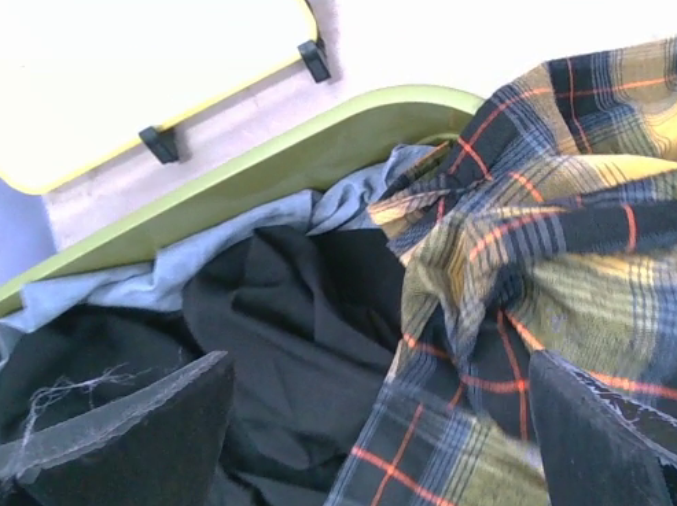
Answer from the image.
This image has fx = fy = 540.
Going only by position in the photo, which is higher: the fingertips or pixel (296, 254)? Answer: In the photo, pixel (296, 254) appears higher than the fingertips.
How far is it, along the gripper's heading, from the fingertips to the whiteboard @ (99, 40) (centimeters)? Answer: 30.2 cm ahead.
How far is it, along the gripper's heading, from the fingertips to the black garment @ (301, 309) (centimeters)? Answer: 8.3 cm ahead.
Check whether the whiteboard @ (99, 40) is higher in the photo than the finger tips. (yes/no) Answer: Yes.
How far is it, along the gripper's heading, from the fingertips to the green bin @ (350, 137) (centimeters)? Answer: 14.2 cm ahead.
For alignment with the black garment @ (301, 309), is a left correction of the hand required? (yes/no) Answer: yes
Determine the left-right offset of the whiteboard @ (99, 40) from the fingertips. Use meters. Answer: Estimate: 0.215 m to the left.
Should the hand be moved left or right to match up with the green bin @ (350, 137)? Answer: Going by the photo, left.
